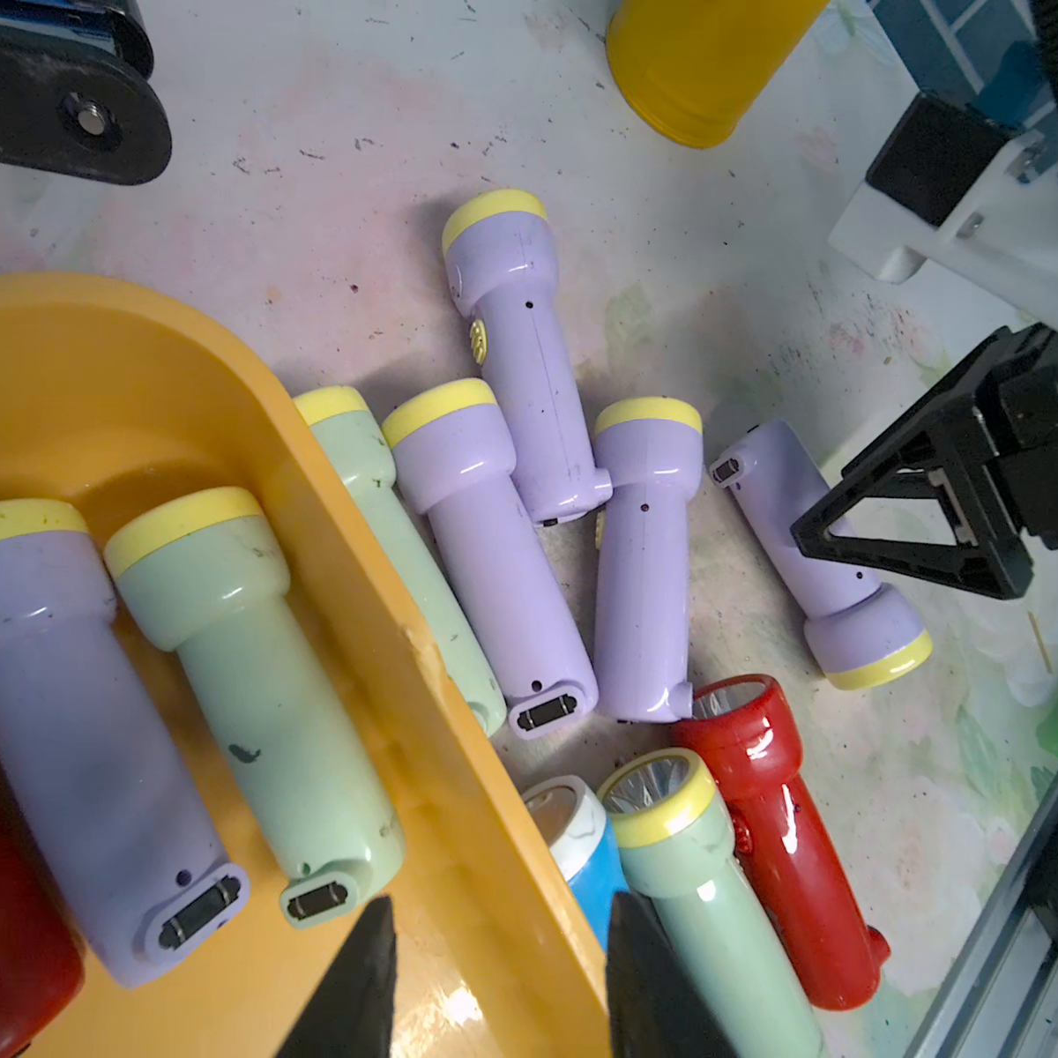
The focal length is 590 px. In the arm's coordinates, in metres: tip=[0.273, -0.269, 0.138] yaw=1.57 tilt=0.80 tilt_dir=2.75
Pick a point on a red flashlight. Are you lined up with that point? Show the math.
Red flashlight: at (784, 823)
Going straight down, the gripper lands at: (390, 825)
Gap right in the image ~ 0.151 m
Gap up in the image ~ -0.007 m
Image right, in the arm's axes = (cos(yaw), sin(yaw)) = (cos(1.57), sin(1.57)) = (0.001, 1.000)
Image up, in the arm's axes = (-sin(yaw), cos(yaw)) = (-1.000, 0.001)
Move = gap right * image right + gap up * image up = 0.151 * (0.001, 1.000) + (-0.007) * (-1.000, 0.001) = (0.007, 0.151) m
Goal = tip + move = (0.273, -0.269) + (0.007, 0.151) = (0.280, -0.118) m
Length of the move = sqrt(0.007**2 + 0.151**2) = 0.151 m
Lined up (within 0.02 m)? 0.151 >= 0.02, so no
